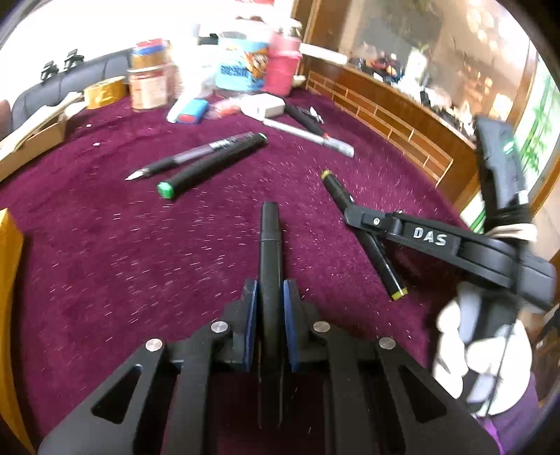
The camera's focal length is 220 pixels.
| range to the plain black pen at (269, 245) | 13.7 centimeters |
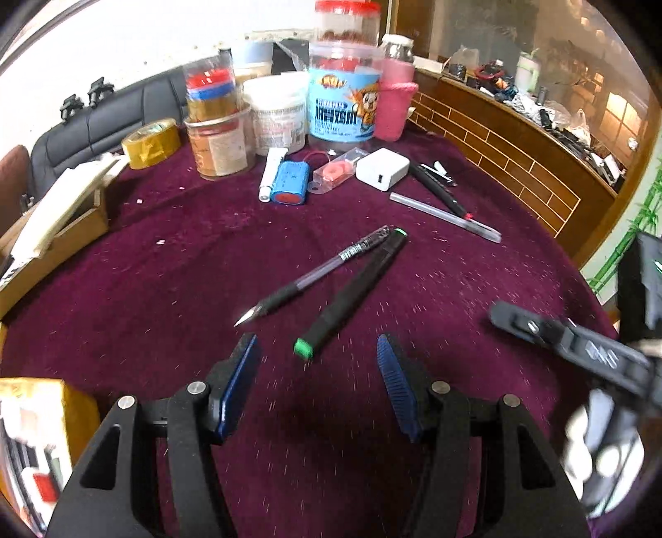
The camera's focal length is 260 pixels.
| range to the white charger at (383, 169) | 27.4 centimeters |
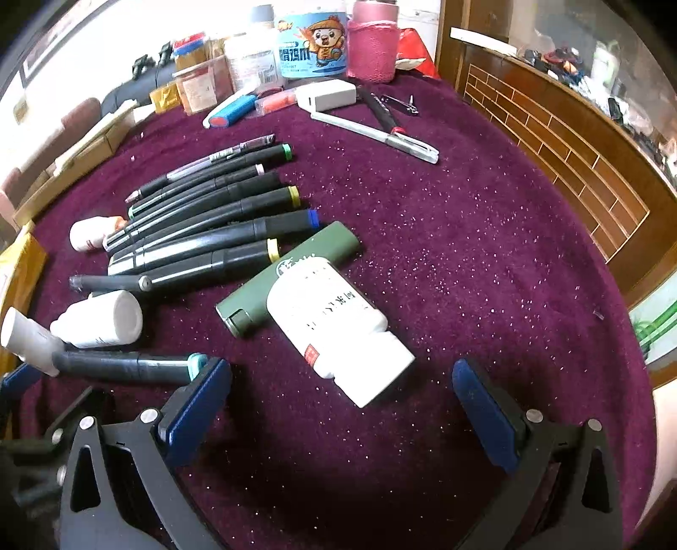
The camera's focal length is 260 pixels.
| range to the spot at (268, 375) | 11.1 centimeters |
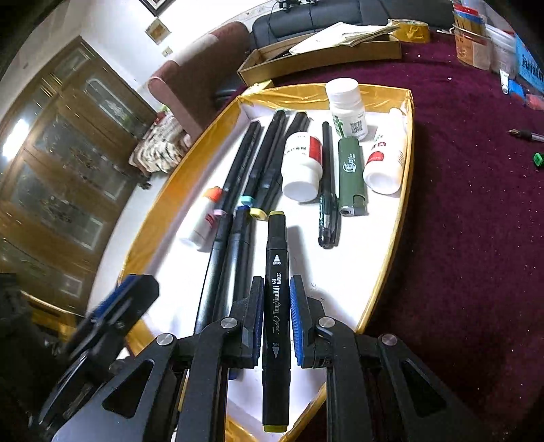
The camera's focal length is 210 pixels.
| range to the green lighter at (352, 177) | 15.1 centimeters |
